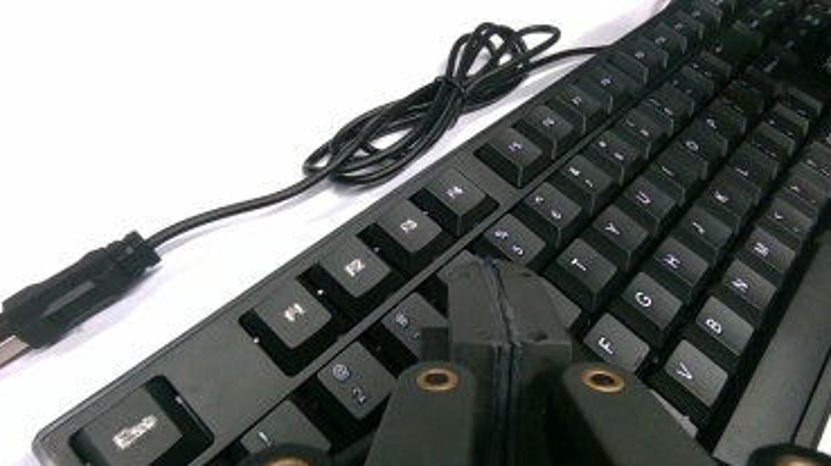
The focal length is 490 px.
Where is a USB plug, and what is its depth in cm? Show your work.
Position in the image: (57, 302)
Opposite edges: (45, 281), (70, 327)
Span in pixels = √((70 - 45)² + (327 - 281)²) = 52 px
Physical span ≈ 1.2 cm
Distance = focal length × physical span / span in pixels = 490 × 1.2 / 52 = 11.3 cm
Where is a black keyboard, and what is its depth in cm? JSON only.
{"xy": [697, 181], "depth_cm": 16.3}
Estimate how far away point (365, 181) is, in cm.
15.8
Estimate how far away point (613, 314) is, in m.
0.128
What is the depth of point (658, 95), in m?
0.183
